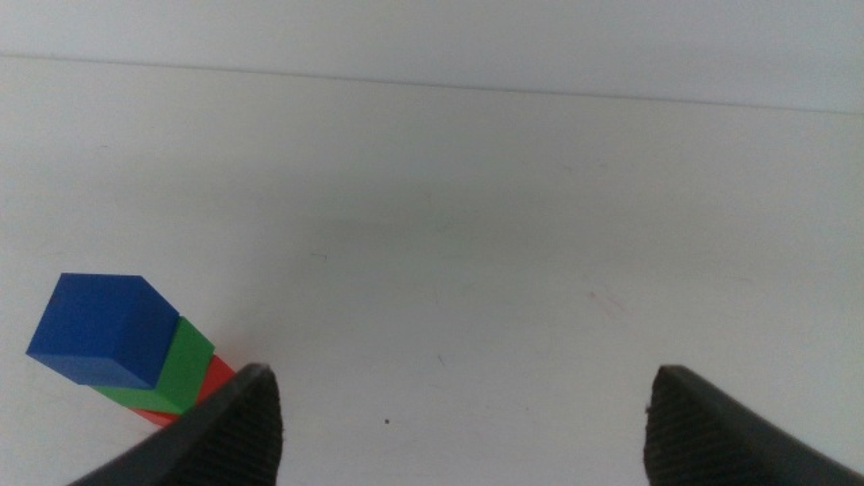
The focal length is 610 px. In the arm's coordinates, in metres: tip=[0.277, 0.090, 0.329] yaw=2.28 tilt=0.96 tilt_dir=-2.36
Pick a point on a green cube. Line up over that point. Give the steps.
Green cube: pixel (169, 398)
Going straight down, the gripper lands: below the picture
Gap right in the picture ≈ -0.193 m
Gap up in the picture ≈ 0.093 m
Picture right, in the arm's axes = (cos(yaw), sin(yaw)) = (cos(2.28), sin(2.28)) = (-0.651, 0.759)
Picture up, in the arm's axes = (-sin(yaw), cos(yaw)) = (-0.759, -0.651)
Move = gap right × picture right + gap up × picture up = -0.193 × (-0.651, 0.759) + 0.093 × (-0.759, -0.651) = (0.055, -0.207) m
Target = tip + move = (0.277, 0.090) + (0.055, -0.207) = (0.332, -0.117) m
Length of the move = √(0.055² + (-0.207)²) = 0.214 m
Lined up before the move (within 0.02 m)? 0.214 ≥ 0.02, so no
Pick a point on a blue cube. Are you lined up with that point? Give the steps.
Blue cube: pixel (100, 342)
Going straight down, the gripper lands: below the picture
Gap right in the picture ≈ -0.203 m
Gap up in the picture ≈ 0.102 m
Picture right, in the arm's axes = (cos(yaw), sin(yaw)) = (cos(2.28), sin(2.28)) = (-0.651, 0.759)
Picture up, in the arm's axes = (-sin(yaw), cos(yaw)) = (-0.759, -0.651)
Move = gap right × picture right + gap up × picture up = -0.203 × (-0.651, 0.759) + 0.102 × (-0.759, -0.651) = (0.055, -0.220) m
Target = tip + move = (0.277, 0.090) + (0.055, -0.220) = (0.332, -0.130) m
Length of the move = √(0.055² + (-0.220)²) = 0.227 m
Lined up (within 0.02 m)? 0.227 ≥ 0.02, so no
